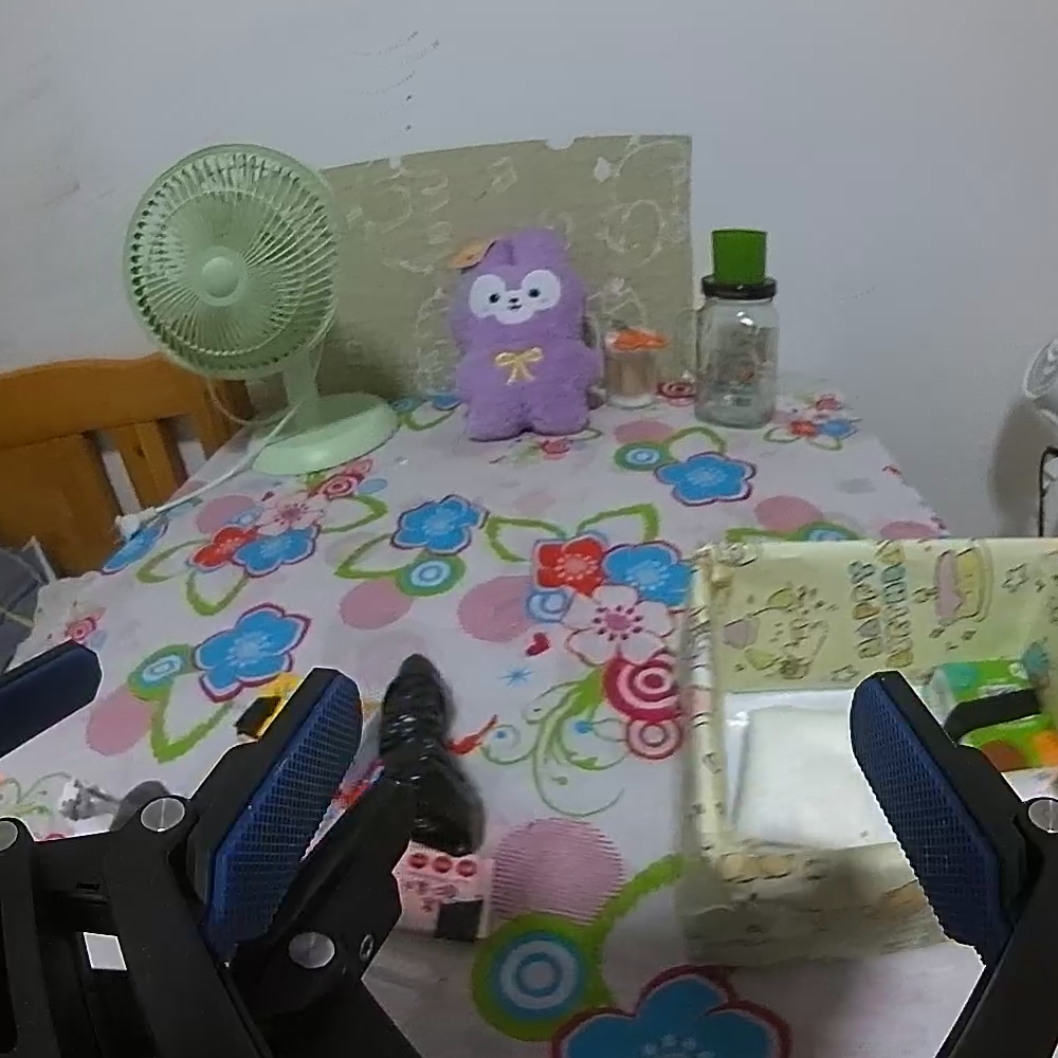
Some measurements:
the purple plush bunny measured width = 126 mm.
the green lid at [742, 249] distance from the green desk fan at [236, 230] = 441 mm.
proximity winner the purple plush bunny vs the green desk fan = The green desk fan.
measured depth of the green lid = 550 mm.
